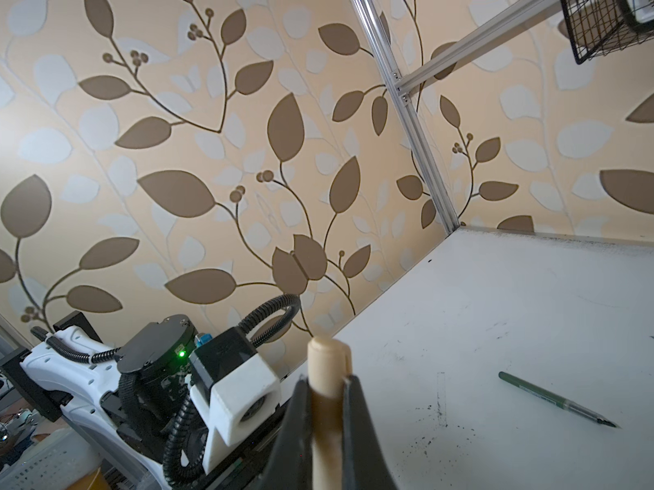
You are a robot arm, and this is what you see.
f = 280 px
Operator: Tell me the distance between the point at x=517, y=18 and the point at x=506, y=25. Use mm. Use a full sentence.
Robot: The actual distance between the point at x=517, y=18 and the point at x=506, y=25 is close to 18 mm.
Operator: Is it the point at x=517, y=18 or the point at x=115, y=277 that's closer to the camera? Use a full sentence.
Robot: Measured from the camera, the closer of the point at x=517, y=18 and the point at x=115, y=277 is the point at x=517, y=18.
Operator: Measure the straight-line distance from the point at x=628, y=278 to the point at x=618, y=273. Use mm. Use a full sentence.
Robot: Measured point to point, the point at x=628, y=278 and the point at x=618, y=273 are 16 mm apart.
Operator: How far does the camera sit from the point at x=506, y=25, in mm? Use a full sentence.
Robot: The range from the camera to the point at x=506, y=25 is 462 mm.
